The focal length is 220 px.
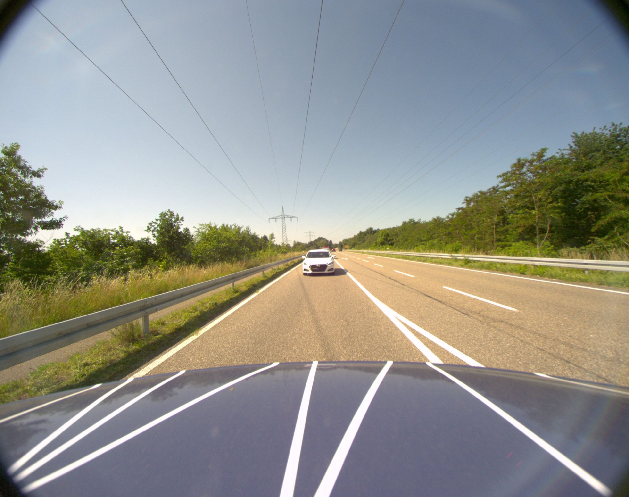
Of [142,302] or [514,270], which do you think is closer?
[142,302]

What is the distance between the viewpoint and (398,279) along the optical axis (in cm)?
1085

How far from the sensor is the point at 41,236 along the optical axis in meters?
11.4

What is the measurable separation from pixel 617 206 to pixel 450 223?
20.1 m

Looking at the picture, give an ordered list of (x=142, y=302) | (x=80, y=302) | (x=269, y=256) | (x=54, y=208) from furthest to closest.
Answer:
(x=269, y=256), (x=54, y=208), (x=142, y=302), (x=80, y=302)

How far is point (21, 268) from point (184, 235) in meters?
8.46

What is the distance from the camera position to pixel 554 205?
20.0 meters

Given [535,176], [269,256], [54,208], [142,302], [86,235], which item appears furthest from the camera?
[269,256]

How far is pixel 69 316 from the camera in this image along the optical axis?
557 centimetres

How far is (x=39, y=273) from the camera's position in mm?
12739

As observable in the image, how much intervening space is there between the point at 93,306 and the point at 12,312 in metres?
1.38

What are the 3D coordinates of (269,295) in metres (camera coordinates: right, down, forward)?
(-1.68, 1.64, 8.11)

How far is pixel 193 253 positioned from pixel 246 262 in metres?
4.64

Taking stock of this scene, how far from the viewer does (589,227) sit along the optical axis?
64.0ft

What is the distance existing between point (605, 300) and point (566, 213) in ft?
67.0

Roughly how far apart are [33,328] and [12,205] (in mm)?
10082

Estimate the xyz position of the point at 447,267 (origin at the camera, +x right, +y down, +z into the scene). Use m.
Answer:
(9.05, 1.13, 15.23)

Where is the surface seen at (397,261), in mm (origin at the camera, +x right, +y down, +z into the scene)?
(8255, 1078, 22274)

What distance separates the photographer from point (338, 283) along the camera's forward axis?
33.6 feet

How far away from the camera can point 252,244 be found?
46.0 meters

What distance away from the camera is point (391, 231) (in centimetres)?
5904

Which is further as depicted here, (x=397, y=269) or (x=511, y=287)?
(x=397, y=269)

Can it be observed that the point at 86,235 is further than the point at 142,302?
Yes
